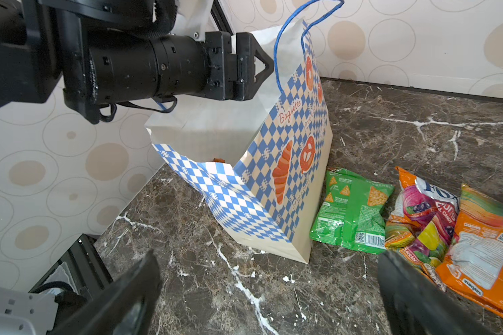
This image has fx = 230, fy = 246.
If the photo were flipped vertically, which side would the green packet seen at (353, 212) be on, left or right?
right

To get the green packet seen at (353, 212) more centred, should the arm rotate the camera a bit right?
yes

